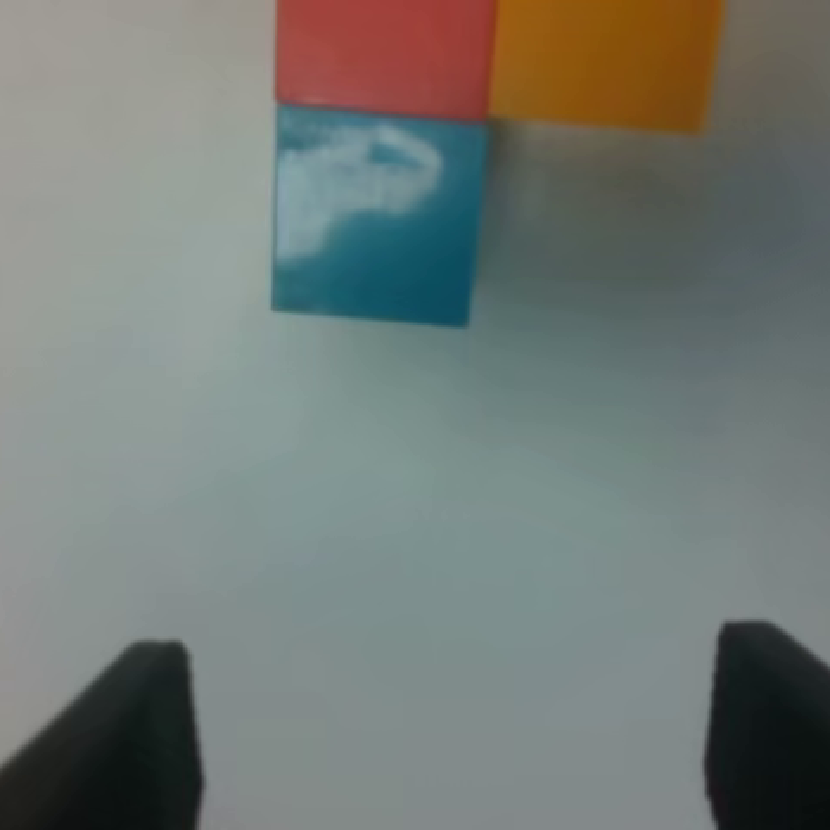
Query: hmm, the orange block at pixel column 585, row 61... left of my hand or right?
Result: right
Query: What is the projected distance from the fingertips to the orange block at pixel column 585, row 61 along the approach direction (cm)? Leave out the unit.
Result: 10.2
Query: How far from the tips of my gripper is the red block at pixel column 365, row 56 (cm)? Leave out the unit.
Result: 12.2
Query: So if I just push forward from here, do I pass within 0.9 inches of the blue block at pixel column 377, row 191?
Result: no
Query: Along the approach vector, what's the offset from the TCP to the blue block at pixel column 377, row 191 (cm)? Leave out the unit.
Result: 10.4
